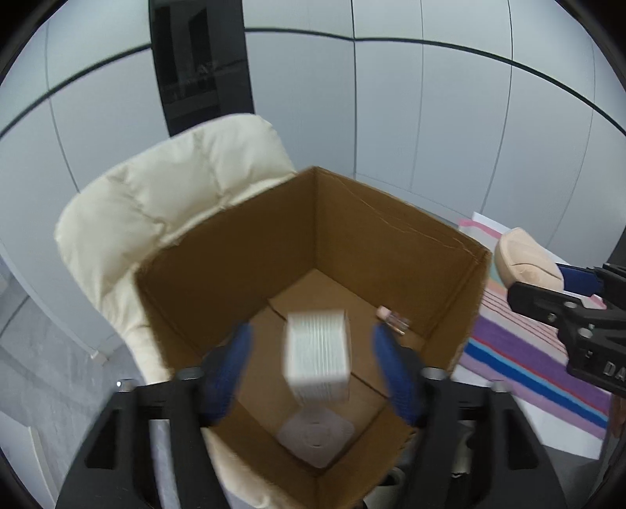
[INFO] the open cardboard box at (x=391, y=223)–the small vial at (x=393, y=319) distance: 7 in
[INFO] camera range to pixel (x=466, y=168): 40 in
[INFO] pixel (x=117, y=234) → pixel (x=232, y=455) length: 14 in
